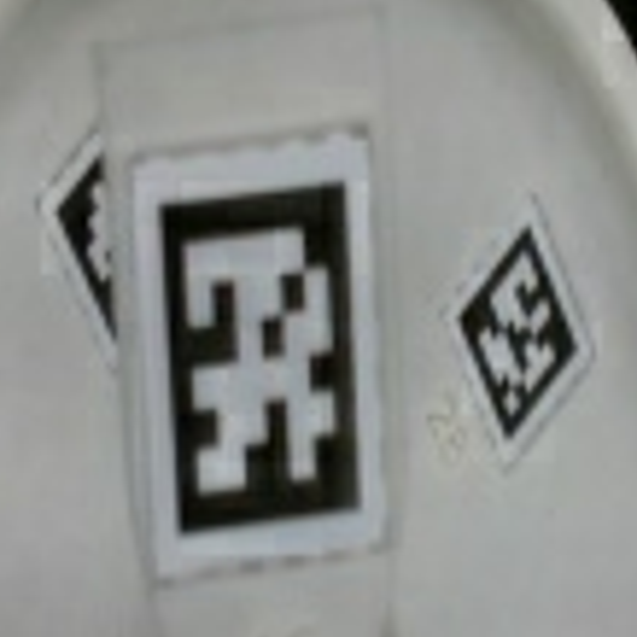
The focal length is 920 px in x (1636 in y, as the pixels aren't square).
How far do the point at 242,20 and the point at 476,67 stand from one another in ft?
0.167

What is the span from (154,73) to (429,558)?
5.07 inches

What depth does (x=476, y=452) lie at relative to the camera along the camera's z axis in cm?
20.7

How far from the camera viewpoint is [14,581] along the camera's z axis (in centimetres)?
20.4

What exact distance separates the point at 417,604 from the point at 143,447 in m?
0.122

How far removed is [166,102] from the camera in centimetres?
9.5

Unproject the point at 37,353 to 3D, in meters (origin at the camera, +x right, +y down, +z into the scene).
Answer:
(-0.060, 0.004, 0.202)

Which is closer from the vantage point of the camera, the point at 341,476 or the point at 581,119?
the point at 341,476

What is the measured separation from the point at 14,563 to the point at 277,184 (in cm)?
13.0

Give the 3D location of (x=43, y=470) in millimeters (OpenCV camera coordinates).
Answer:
(-59, 19, 204)

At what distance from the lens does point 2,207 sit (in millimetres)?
200

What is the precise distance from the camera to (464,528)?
20.8 centimetres

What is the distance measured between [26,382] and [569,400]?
12.0 cm

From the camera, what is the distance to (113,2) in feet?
0.652

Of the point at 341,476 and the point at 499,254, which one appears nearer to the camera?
the point at 341,476

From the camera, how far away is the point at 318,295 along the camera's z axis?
9.6cm

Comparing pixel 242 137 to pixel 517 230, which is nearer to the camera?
pixel 242 137

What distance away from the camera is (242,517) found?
9.7cm

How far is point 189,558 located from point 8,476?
11.9 centimetres

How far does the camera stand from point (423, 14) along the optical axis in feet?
0.660

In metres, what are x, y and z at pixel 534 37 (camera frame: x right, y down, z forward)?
(0.047, -0.034, 0.198)
